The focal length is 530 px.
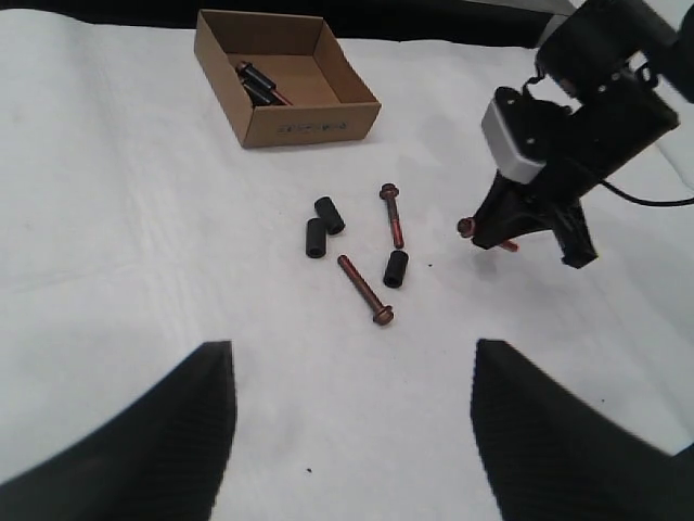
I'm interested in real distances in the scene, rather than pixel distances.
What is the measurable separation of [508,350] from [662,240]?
0.69 metres

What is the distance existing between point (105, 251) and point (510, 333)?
0.36m

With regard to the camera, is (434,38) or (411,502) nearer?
(411,502)

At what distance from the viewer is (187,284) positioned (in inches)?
16.53

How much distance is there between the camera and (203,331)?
40.2 centimetres

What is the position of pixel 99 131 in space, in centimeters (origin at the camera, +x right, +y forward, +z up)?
(-21.8, 47.4, 9.2)

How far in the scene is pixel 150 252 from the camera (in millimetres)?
425

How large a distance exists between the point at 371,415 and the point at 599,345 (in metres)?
0.27

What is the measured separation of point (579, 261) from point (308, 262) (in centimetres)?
22.0

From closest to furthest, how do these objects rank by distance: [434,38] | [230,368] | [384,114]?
[230,368] → [384,114] → [434,38]

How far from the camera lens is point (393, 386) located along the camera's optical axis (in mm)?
431

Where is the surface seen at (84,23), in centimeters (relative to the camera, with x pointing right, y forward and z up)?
(-26.9, 55.1, 21.8)

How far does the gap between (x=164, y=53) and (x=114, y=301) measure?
0.30 m

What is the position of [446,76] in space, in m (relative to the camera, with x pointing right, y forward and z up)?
(0.138, 0.751, 0.224)

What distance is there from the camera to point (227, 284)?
1.419 ft

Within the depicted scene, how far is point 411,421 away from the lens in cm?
41.9

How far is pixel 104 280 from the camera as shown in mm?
398

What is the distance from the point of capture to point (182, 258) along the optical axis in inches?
17.02

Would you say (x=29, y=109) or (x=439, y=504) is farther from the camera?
(x=29, y=109)

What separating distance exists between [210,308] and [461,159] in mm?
370

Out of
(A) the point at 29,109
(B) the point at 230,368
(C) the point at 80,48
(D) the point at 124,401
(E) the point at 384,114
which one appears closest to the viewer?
(B) the point at 230,368

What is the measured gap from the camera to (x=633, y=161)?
31.18 inches

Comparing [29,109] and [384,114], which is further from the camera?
[384,114]
